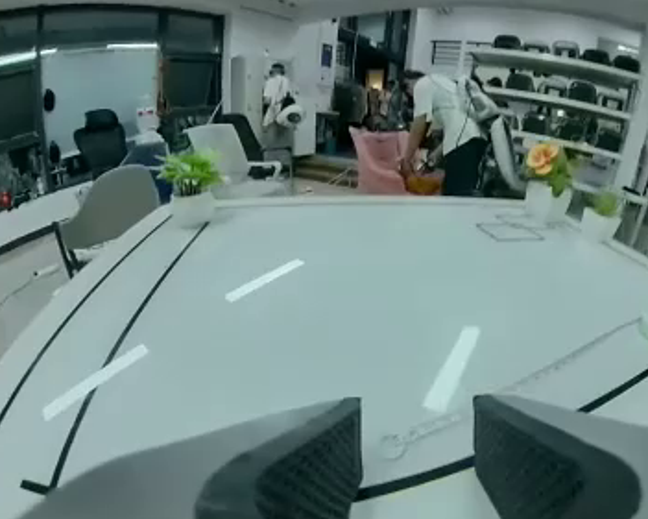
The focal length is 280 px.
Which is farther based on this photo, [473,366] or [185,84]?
[185,84]

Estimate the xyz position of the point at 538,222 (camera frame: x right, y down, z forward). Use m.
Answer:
(0.381, -0.072, 0.403)

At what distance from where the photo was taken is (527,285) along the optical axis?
0.788ft

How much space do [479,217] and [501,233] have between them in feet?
0.242

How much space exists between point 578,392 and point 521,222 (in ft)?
1.219

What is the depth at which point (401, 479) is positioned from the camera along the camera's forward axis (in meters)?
0.109

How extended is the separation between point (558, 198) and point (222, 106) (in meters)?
5.066

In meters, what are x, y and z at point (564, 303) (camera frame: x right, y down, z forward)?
(0.232, 0.046, 0.206)

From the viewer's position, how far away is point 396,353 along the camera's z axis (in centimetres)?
18.3

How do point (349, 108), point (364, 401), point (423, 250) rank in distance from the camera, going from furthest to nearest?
point (349, 108), point (423, 250), point (364, 401)

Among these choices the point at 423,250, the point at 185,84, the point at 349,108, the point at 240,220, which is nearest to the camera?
the point at 423,250

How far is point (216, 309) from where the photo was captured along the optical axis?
9.49 inches

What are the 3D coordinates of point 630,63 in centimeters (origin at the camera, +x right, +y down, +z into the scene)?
(292.1, -217.2, 137.0)

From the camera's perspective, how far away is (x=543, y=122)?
2.213 metres

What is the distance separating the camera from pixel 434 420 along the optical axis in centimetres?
13.3

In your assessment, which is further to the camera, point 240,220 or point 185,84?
point 185,84

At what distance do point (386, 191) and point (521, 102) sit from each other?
226.1 centimetres

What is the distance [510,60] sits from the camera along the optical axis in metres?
2.273

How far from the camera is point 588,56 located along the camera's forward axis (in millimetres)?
1686

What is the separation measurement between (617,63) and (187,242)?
386.5 centimetres

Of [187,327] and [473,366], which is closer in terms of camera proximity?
[473,366]

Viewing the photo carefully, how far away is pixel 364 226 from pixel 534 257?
240mm

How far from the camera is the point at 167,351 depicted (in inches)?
7.85
